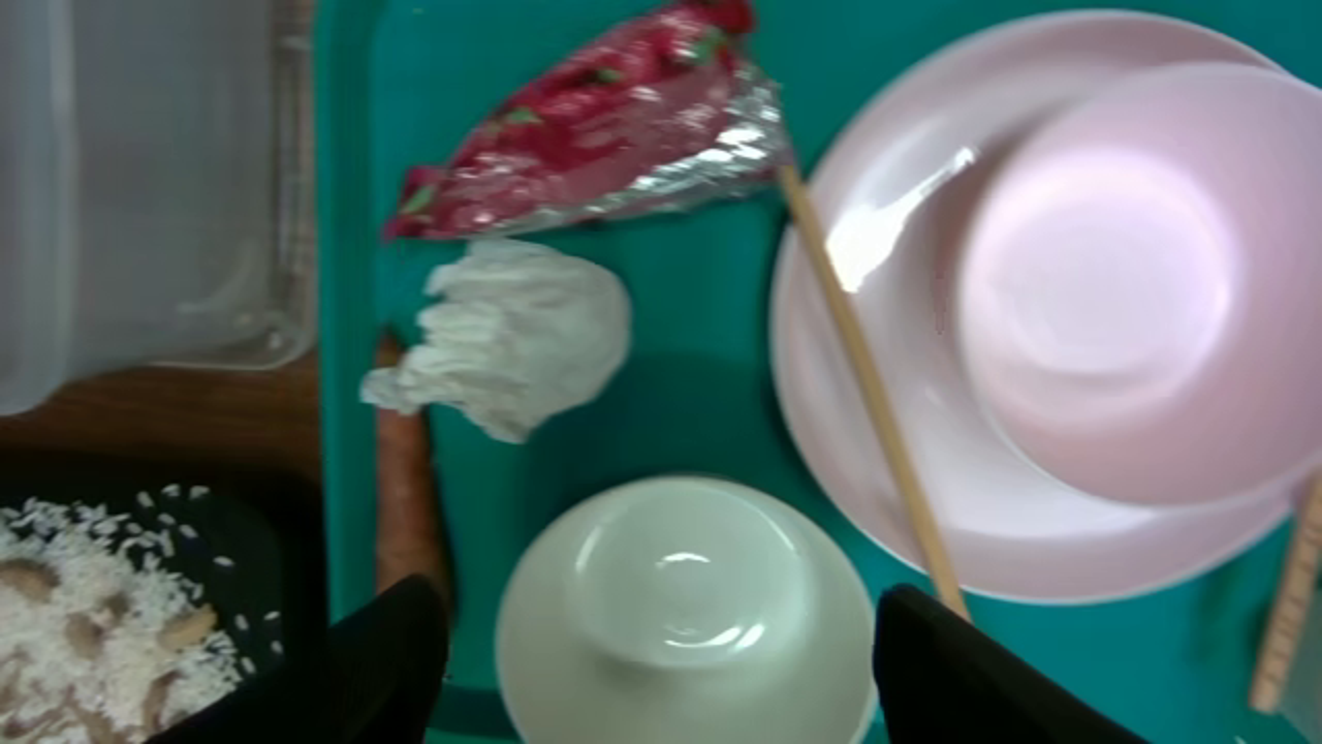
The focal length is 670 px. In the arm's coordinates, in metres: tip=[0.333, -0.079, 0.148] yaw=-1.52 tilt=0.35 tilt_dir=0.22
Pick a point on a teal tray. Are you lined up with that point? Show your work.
Teal tray: pixel (424, 60)
Going straight down, the gripper lands at: (687, 422)
Offset right in the image ≈ -0.094 m
Offset up in the image ≈ 0.126 m
Image right, in the arm's axes = (cos(yaw), sin(yaw)) = (cos(-1.52), sin(-1.52)) = (0.051, -0.999)
Image up, in the arm's axes = (-sin(yaw), cos(yaw)) = (0.999, 0.051)
Move = offset right × image right + offset up × image up = -0.094 × (0.051, -0.999) + 0.126 × (0.999, 0.051) = (0.121, 0.100) m
New position = tip + move = (0.333, -0.079) + (0.121, 0.100) = (0.454, 0.021) m
Length of the move = √(0.121² + 0.100²) = 0.157 m
Lined up (within 0.02 m)? 0.157 ≥ 0.02, so no
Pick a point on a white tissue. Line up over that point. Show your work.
White tissue: pixel (521, 352)
Going straight down, the gripper lands at: (687, 422)
Offset right in the image ≈ -0.052 m
Offset up in the image ≈ 0.027 m
Image right, in the arm's axes = (cos(yaw), sin(yaw)) = (cos(-1.52), sin(-1.52)) = (0.051, -0.999)
Image up, in the arm's axes = (-sin(yaw), cos(yaw)) = (0.999, 0.051)
Move = offset right × image right + offset up × image up = -0.052 × (0.051, -0.999) + 0.027 × (0.999, 0.051) = (0.024, 0.053) m
New position = tip + move = (0.333, -0.079) + (0.024, 0.053) = (0.357, -0.026) m
Length of the move = √(0.024² + 0.053²) = 0.058 m
Lined up to begin with (within 0.02 m)? 0.058 ≥ 0.02, so no
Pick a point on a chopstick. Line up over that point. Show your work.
Chopstick: pixel (788, 174)
Going straight down, the gripper lands at: (687, 422)
Offset right in the image ≈ 0.030 m
Offset up in the image ≈ 0.082 m
Image right, in the arm's axes = (cos(yaw), sin(yaw)) = (cos(-1.52), sin(-1.52)) = (0.051, -0.999)
Image up, in the arm's axes = (-sin(yaw), cos(yaw)) = (0.999, 0.051)
Move = offset right × image right + offset up × image up = 0.030 × (0.051, -0.999) + 0.082 × (0.999, 0.051) = (0.083, -0.026) m
New position = tip + move = (0.333, -0.079) + (0.083, -0.026) = (0.416, -0.105) m
Length of the move = √(0.083² + (-0.026)²) = 0.087 m
Lined up to begin with (within 0.02 m)? 0.087 ≥ 0.02, so no
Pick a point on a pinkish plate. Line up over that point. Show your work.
Pinkish plate: pixel (1054, 546)
Going straight down, the gripper lands at: (687, 422)
Offset right in the image ≈ 0.129 m
Offset up in the image ≈ -0.041 m
Image right, in the arm's axes = (cos(yaw), sin(yaw)) = (cos(-1.52), sin(-1.52)) = (0.051, -0.999)
Image up, in the arm's axes = (-sin(yaw), cos(yaw)) = (0.999, 0.051)
Move = offset right × image right + offset up × image up = 0.129 × (0.051, -0.999) + (-0.041) × (0.999, 0.051) = (-0.034, -0.131) m
New position = tip + move = (0.333, -0.079) + (-0.034, -0.131) = (0.299, -0.210) m
Length of the move = √((-0.034)² + (-0.131)²) = 0.135 m
Lined up to begin with (within 0.02 m)? 0.135 ≥ 0.02, so no
